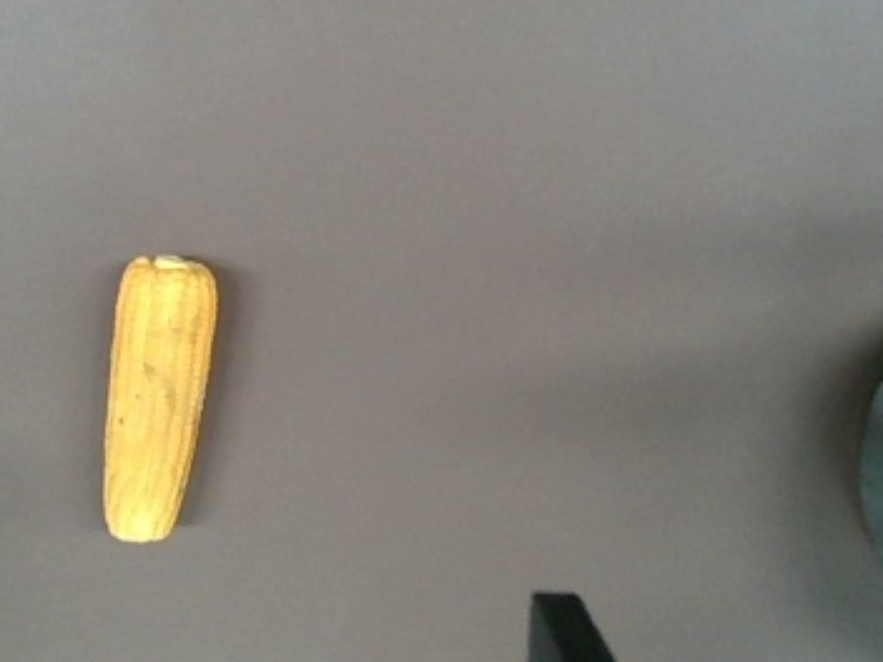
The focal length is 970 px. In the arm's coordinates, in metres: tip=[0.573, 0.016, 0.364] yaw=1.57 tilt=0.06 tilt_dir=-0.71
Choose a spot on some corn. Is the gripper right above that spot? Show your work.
Corn: at (169, 294)
Spot straight below the gripper: (317, 262)
Offset right in the picture: about -0.073 m
Offset up in the picture: about -0.008 m
Picture right, in the arm's axes = (cos(yaw), sin(yaw)) = (cos(1.57), sin(1.57)) = (0.001, 1.000)
Picture up, in the arm's axes = (-sin(yaw), cos(yaw)) = (-1.000, 0.001)
Move = offset right * picture right + offset up * picture up = -0.073 * (0.001, 1.000) + (-0.008) * (-1.000, 0.001) = (0.008, -0.073) m
Goal = tip + move = (0.573, 0.016) + (0.008, -0.073) = (0.581, -0.057) m
Distance to move = sqrt(0.008^2 + (-0.073)^2) = 0.073 m
Lined up (within 0.02 m)? 0.073 >= 0.02, so no
